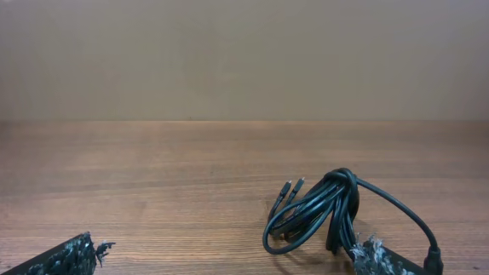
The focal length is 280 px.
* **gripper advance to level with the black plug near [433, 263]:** 12.8 centimetres
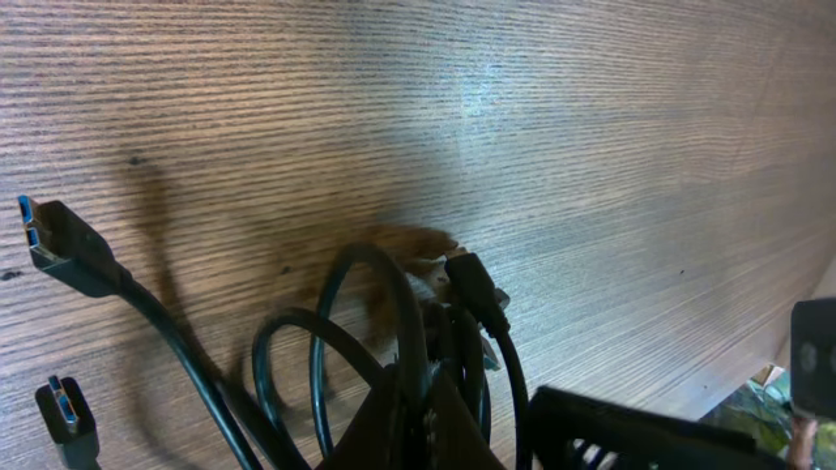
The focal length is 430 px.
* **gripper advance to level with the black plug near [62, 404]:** 1.8 centimetres
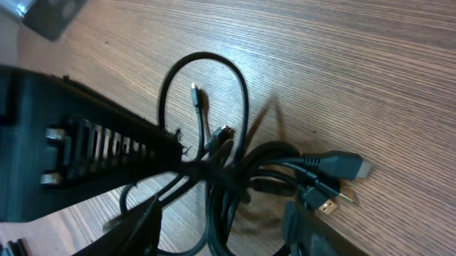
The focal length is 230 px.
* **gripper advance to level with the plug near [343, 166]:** 7.3 centimetres
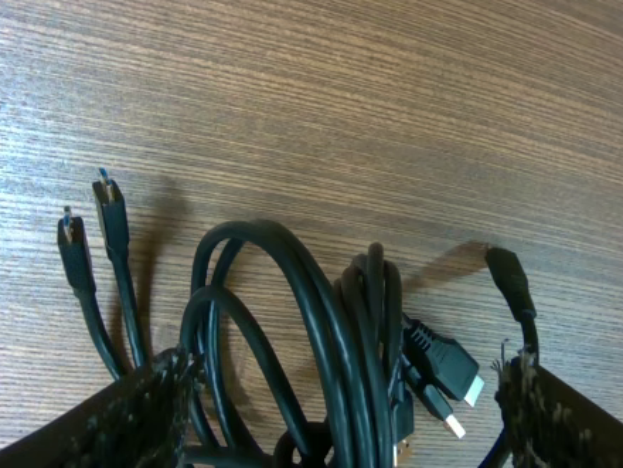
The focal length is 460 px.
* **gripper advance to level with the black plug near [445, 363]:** 8.9 centimetres
